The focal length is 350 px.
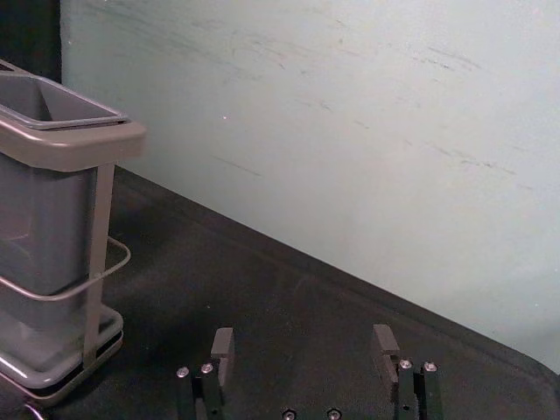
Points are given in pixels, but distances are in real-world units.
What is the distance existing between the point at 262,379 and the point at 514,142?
0.598 metres

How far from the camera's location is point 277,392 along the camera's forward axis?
0.896 ft

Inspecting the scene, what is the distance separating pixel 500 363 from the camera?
15.15 inches

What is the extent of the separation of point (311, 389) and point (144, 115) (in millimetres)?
731

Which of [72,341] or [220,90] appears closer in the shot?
[72,341]

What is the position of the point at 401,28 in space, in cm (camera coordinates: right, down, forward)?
(21.1, -31.7, 59.3)

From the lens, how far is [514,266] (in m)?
0.680

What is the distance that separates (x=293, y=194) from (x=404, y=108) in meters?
0.285

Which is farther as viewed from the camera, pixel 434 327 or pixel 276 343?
pixel 434 327

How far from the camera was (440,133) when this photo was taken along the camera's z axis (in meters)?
0.634

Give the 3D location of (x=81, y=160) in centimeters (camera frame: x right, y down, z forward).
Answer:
(-8.4, -2.1, 14.5)

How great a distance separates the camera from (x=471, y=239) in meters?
0.686

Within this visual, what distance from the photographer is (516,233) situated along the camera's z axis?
0.657 meters

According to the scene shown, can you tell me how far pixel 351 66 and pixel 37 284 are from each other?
0.613 metres

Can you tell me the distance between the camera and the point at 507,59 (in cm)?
56.4

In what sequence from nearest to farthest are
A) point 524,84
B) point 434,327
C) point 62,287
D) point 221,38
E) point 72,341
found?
point 62,287 → point 72,341 → point 434,327 → point 524,84 → point 221,38

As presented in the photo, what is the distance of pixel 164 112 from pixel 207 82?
0.444ft

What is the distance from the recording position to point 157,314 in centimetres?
30.2

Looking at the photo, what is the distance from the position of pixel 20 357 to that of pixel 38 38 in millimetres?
817

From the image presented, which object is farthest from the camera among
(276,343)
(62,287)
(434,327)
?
(434,327)

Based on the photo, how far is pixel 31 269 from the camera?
0.172 metres

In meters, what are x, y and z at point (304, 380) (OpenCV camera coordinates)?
(0.022, 0.144, 0.291)

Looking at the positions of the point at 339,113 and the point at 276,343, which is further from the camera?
the point at 339,113
